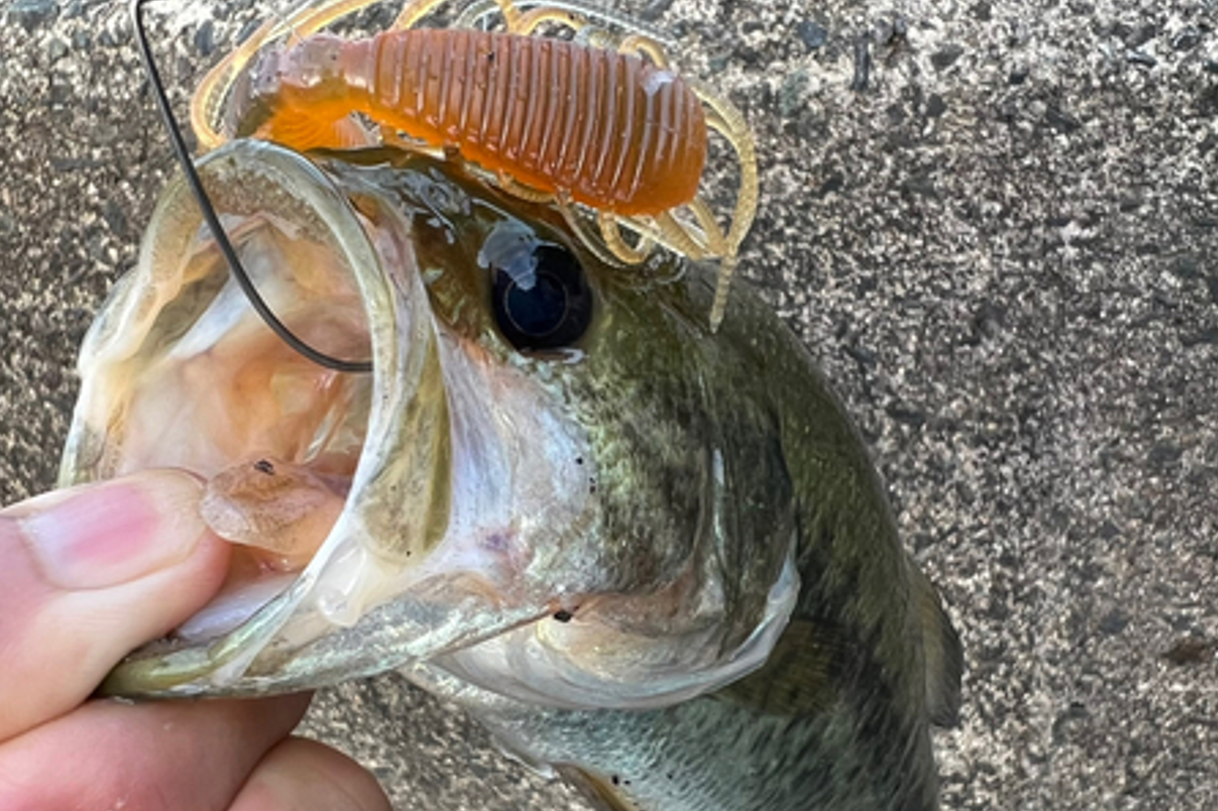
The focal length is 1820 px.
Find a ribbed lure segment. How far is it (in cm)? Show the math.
Pixel: (544, 113)
Opposite edges: (350, 55), (705, 159)
Span in the image = √((705 - 350)² + (159 - 55)²) = 370 px
Actual span ≈ 4.3 cm
Depth = focal length × actual span / span in the image = 1820 × 4.3 / 370 = 21.2 cm
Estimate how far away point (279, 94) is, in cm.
21.6
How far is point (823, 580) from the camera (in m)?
0.280
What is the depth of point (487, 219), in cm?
22.4
